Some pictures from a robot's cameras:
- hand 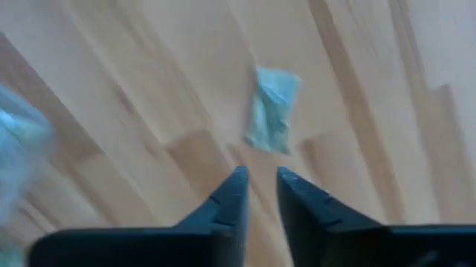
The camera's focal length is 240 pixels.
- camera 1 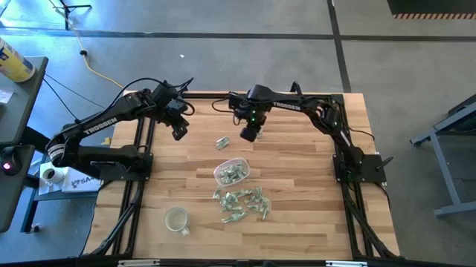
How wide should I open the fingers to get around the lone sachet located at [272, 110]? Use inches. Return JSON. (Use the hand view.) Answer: {"answer_in": 1.1}
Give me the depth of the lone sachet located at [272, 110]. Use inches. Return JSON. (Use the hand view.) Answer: {"answer_in": 6.8}
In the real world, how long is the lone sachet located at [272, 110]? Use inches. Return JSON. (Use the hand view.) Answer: {"answer_in": 2.4}
